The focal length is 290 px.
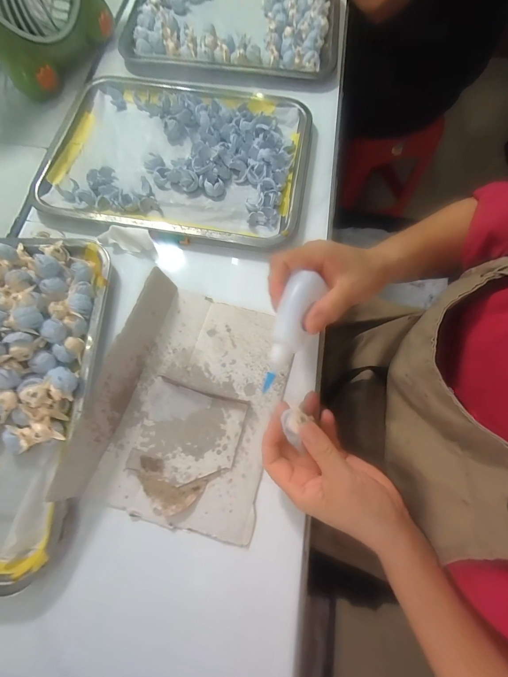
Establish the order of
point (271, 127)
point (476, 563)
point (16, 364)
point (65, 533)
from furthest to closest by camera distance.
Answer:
point (271, 127)
point (16, 364)
point (65, 533)
point (476, 563)

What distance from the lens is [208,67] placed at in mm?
445

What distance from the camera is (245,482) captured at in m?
0.282

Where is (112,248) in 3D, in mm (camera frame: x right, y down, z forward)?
(-181, -114, 364)

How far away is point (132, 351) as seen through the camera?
0.297 metres

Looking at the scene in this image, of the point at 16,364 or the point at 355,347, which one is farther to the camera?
the point at 355,347

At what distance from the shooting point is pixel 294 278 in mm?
235

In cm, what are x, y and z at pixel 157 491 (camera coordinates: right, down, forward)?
(-9.3, 14.9, 27.7)

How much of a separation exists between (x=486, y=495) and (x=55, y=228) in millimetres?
514

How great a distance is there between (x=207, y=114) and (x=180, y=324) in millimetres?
317

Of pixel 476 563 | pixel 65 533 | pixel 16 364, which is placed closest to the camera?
pixel 476 563

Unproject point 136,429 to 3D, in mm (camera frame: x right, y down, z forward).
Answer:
(-121, 94, 294)

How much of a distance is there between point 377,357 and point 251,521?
0.251 metres

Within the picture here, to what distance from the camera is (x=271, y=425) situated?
0.862ft

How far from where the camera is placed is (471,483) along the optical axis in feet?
0.639

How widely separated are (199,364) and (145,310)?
82 mm

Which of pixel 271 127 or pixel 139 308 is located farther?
pixel 271 127

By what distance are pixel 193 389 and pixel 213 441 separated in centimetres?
5.8

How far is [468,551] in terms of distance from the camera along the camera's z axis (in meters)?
0.190

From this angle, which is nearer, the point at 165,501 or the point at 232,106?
the point at 165,501

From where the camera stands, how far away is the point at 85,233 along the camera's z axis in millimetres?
370

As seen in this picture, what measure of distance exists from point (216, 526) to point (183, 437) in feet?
0.286

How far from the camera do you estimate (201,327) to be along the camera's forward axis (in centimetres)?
33.3
